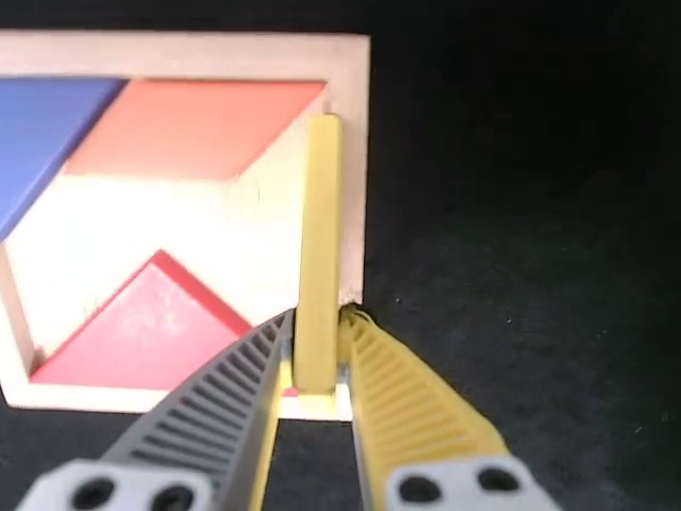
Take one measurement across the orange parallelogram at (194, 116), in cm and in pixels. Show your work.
Real size ≈ 2.8 cm
Opposite edges: (194, 179), (195, 80)
Apparent size = √((195 - 194)² + (179 - 80)²) = 99 px
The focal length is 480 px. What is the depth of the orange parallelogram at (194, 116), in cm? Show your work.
Distance = focal length · real size / apparent size = 480 · 2.8 / 99 = 13.6 cm
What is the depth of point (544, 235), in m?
0.145
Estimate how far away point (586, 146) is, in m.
0.134
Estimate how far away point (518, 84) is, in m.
0.128
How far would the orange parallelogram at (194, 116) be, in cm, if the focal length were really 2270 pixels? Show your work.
Distance = focal length · real size / apparent size = 2270 · 2.8 / 99 = 64.2 cm
